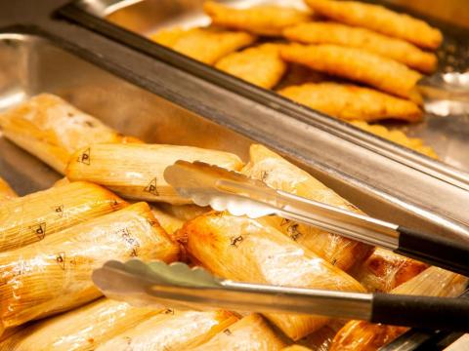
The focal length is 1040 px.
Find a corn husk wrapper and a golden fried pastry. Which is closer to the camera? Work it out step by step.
Corn husk wrapper: pixel (262, 261), depth ≈ 62.9 cm
Golden fried pastry: pixel (363, 42), depth ≈ 93.4 cm
Comparison: 62.9 < 93.4
Answer: corn husk wrapper
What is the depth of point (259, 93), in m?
0.802
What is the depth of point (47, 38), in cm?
88.7
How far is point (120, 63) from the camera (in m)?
0.845
